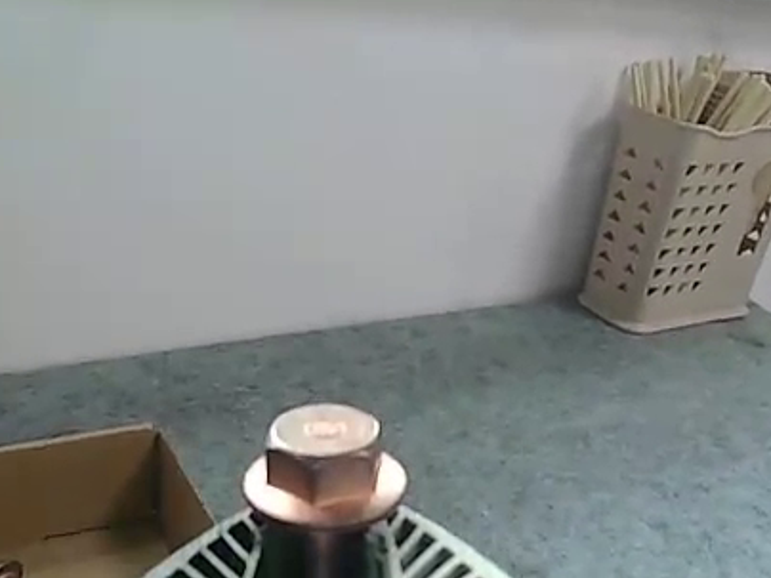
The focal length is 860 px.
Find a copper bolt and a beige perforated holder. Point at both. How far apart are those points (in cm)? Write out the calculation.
Copper bolt: pixel (323, 479), depth ≈ 11.4 cm
Beige perforated holder: pixel (695, 197), depth ≈ 59.6 cm
Gap across the image ≈ 27.8 cm
Depth gap = 59.6 - 11.4 = 48.2 cm
Straight-line distance = √(gap across the image² + depth gap²) = √(27.8² + 48.2²) = 55.6 cm
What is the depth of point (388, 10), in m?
0.50
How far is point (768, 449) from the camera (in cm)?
53.3
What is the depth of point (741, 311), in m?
0.70
